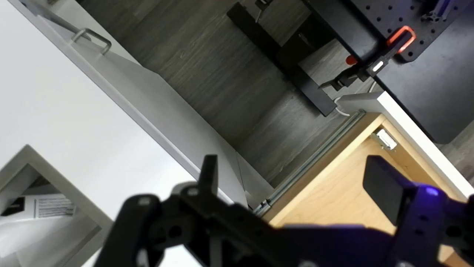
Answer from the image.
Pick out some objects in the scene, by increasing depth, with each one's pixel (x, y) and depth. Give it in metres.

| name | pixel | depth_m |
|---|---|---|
| black orange clamp | [404, 36] | 0.406 |
| black table | [436, 89] | 0.441 |
| white cabinet | [141, 92] | 0.509 |
| open wooden drawer | [331, 191] | 0.555 |

